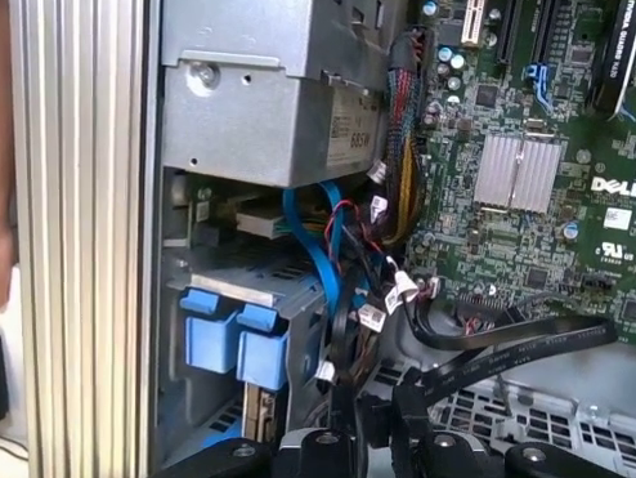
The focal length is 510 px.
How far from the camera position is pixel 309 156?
0.218 m

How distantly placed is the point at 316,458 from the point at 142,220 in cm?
16.1

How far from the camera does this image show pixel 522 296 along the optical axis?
0.319 meters

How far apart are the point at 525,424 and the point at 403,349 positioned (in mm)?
96

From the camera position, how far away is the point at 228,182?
10.36 inches

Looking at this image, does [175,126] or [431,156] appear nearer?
[175,126]

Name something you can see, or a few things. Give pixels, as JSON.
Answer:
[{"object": "flat black disk wire", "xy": [524, 342]}]

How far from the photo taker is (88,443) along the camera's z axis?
526 millimetres

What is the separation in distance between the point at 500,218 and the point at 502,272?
0.115 feet

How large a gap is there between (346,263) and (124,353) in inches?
11.77

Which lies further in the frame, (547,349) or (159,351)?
(159,351)

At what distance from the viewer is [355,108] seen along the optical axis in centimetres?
26.4

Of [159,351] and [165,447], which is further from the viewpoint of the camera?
[165,447]

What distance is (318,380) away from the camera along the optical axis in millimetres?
286

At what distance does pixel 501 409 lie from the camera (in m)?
0.331

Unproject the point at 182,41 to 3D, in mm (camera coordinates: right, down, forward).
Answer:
(-55, -80, 209)

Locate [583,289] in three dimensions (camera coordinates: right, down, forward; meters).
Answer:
(0.162, 0.031, 0.305)

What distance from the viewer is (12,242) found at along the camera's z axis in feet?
2.179
